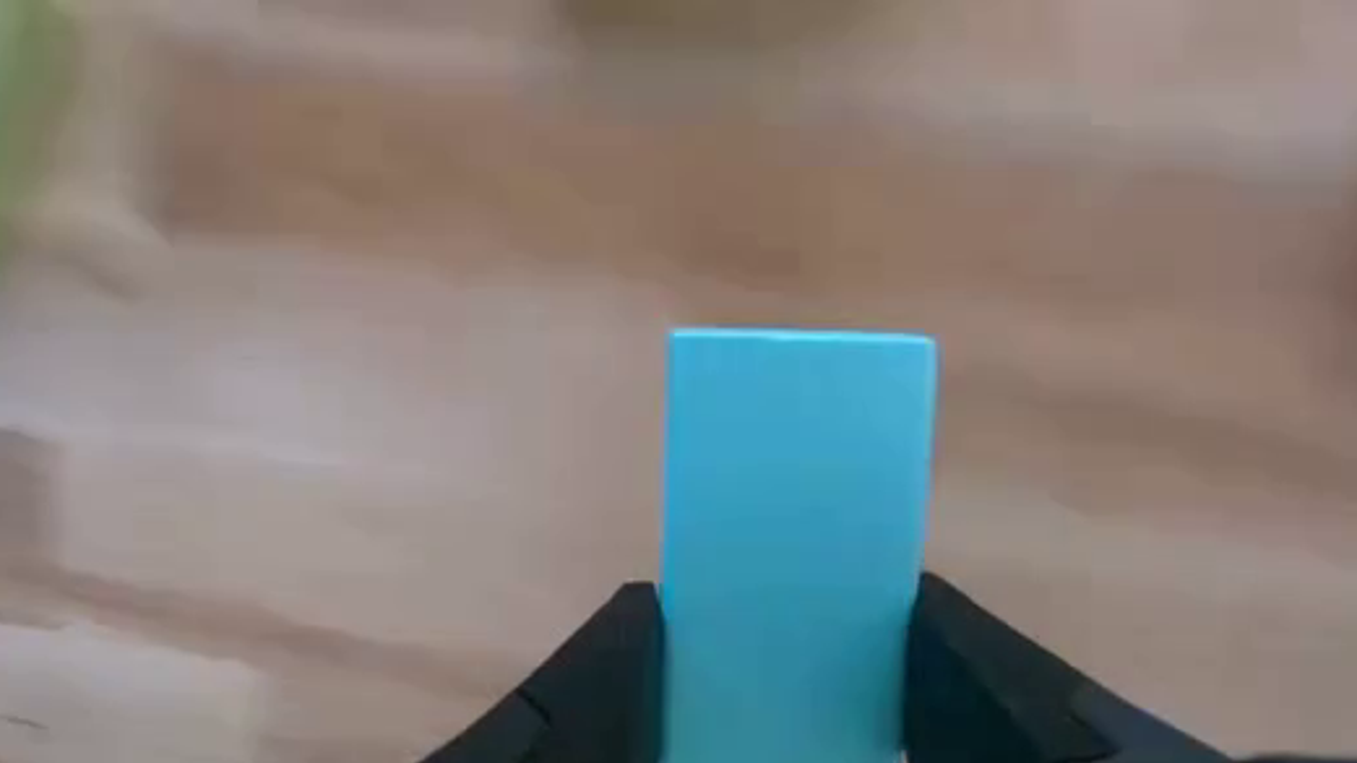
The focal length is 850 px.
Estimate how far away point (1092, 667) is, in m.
0.16
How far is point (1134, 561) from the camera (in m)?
0.16
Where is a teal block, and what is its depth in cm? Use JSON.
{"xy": [798, 443], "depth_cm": 9.1}
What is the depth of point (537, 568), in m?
0.17
